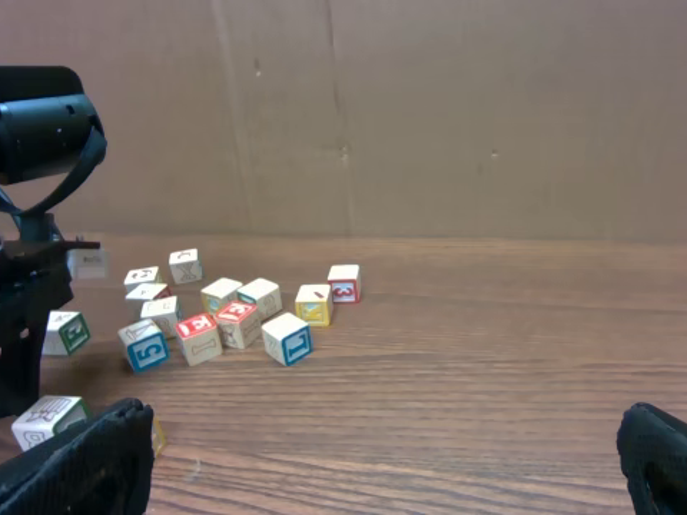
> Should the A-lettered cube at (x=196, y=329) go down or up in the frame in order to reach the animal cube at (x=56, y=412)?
down
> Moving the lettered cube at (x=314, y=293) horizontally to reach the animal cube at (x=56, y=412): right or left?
left
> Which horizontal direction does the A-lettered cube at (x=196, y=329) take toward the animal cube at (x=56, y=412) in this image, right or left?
left
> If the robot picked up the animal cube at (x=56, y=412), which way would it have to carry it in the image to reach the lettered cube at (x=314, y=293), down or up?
up
